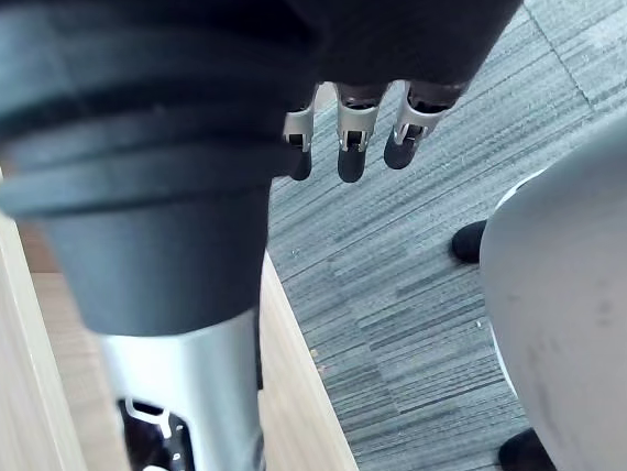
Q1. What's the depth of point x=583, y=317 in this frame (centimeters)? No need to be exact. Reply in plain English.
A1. Point x=583, y=317 lies at roughly 13cm from the camera.

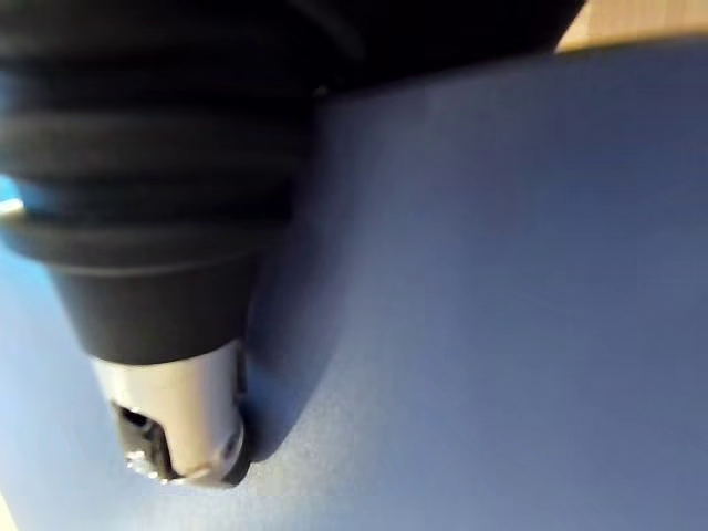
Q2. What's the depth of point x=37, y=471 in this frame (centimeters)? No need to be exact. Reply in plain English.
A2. Point x=37, y=471 lies at roughly 14cm from the camera.

